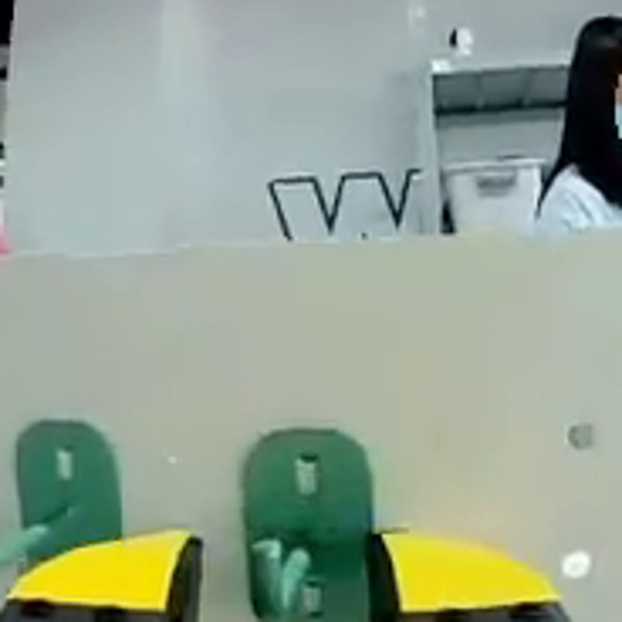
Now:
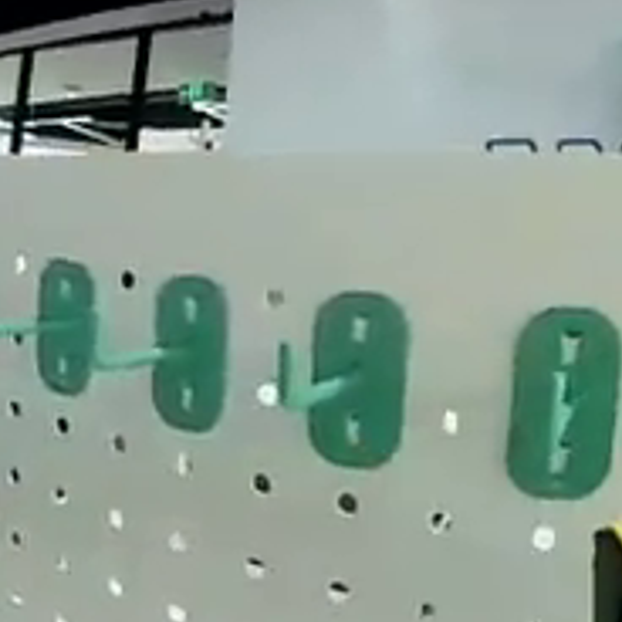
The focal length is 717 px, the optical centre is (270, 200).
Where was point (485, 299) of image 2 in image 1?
[208, 415]
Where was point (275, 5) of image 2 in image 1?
[49, 59]
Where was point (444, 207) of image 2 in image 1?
[141, 318]
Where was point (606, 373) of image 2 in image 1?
[354, 504]
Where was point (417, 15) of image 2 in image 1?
[193, 60]
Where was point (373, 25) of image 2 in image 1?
[149, 73]
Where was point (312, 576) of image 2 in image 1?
out of view
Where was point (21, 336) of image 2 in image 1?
out of view
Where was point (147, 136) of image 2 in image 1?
out of view
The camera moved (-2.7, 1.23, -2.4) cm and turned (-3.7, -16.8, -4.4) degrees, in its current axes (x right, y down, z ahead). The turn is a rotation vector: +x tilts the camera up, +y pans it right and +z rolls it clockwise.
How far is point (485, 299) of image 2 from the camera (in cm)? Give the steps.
Same point in image 1: (208, 415)
Lens distortion: too large to triangulate
Depth ≈ 16.1 cm
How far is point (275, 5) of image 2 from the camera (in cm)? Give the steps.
Same point in image 1: (49, 59)
Lens distortion: too large to triangulate
Depth ≈ 297.3 cm
